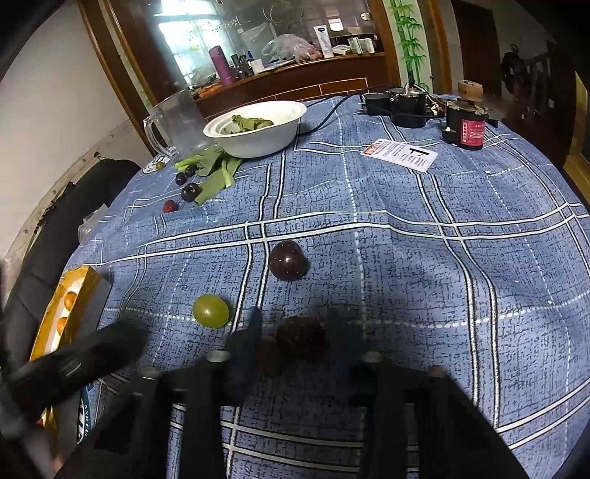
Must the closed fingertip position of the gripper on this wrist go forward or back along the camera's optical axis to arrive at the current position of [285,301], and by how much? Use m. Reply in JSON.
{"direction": "forward", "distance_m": 0.021}

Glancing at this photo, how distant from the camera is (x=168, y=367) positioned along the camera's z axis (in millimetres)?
137

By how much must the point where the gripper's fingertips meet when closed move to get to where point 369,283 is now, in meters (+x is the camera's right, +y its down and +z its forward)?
(0.049, -0.017, 0.010)

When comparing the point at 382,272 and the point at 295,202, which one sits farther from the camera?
the point at 295,202

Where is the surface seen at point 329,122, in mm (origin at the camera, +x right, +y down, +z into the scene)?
(61, -214, 320)

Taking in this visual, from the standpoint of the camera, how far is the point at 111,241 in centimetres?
29.3

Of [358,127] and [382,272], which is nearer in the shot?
[382,272]

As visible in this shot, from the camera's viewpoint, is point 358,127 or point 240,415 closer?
point 240,415

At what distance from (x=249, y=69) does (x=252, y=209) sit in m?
1.032

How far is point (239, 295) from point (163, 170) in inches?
17.12

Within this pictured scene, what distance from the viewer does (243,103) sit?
0.859 m

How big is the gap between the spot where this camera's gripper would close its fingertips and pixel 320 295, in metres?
0.024

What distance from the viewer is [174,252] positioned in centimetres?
21.5

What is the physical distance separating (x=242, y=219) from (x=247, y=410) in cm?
16.4

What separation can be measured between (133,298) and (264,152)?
0.788 feet

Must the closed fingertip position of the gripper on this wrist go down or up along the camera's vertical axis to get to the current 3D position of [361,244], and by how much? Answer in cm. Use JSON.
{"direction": "up", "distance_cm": 4.2}

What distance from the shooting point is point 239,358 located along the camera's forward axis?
0.076 meters

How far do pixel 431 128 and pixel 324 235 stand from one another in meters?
0.260

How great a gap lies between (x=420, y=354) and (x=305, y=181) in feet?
0.629

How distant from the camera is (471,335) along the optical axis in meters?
0.094

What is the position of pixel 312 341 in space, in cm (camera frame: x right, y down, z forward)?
(1.1, 4.5, 11.0)

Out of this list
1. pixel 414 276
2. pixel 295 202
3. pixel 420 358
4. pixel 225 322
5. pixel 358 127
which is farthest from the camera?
pixel 358 127

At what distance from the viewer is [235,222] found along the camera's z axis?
0.212 meters

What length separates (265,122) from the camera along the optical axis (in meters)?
0.298

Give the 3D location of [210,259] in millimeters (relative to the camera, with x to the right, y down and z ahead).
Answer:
(-73, 5, 195)

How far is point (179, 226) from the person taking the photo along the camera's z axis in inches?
9.50

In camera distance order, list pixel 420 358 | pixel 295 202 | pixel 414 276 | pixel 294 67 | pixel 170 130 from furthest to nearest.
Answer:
pixel 294 67, pixel 170 130, pixel 295 202, pixel 414 276, pixel 420 358
